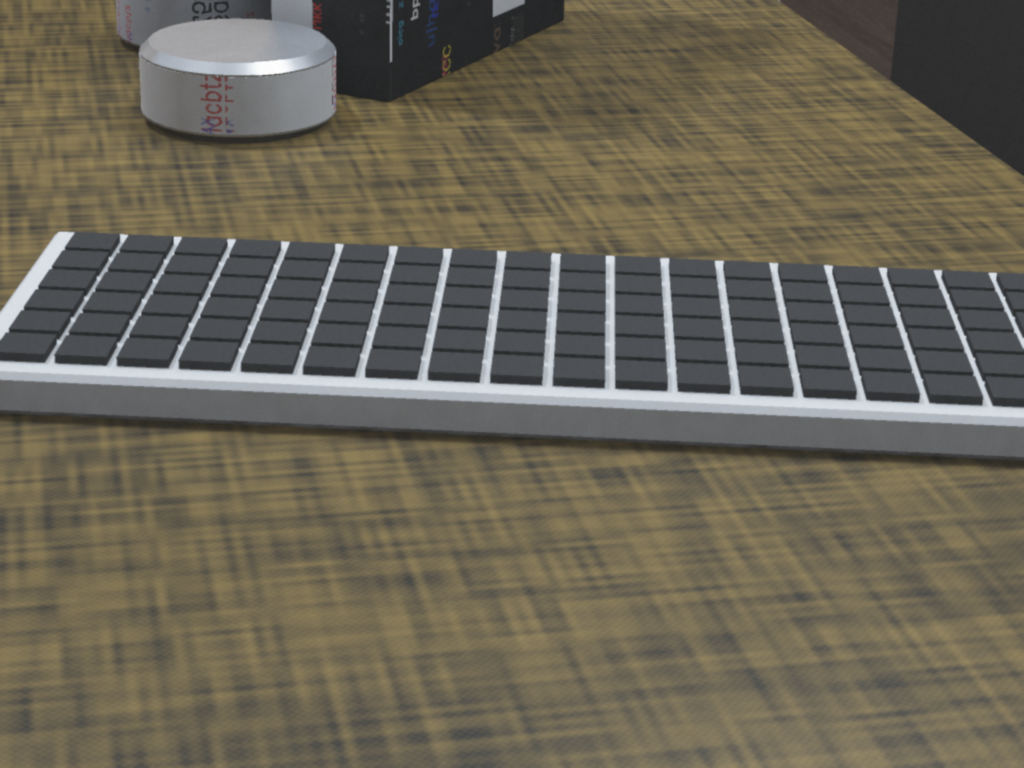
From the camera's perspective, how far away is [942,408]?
2.135ft

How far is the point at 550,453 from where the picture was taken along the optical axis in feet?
2.12

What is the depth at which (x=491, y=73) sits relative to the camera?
1038 mm

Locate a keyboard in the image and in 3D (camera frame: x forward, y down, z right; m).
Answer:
(519,345), at (0.678, -0.012, 0.002)

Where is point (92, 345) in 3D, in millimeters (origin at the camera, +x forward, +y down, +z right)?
(667, -12, -129)

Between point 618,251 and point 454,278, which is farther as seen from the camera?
point 618,251

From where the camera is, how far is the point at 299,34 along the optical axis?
95.5 centimetres

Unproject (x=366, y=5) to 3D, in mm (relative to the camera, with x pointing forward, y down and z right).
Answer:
(973, -170, -65)

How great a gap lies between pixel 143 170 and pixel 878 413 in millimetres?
364

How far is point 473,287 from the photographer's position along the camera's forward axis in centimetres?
72.7

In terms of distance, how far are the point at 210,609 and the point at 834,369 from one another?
222 millimetres

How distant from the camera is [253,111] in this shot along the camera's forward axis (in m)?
0.91

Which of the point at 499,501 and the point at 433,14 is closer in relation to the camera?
the point at 499,501

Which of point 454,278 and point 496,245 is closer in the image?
point 454,278

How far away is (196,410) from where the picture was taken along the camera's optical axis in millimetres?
655

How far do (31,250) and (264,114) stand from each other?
0.511 ft

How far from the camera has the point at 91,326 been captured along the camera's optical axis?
681 millimetres

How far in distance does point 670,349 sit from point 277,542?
6.31 inches
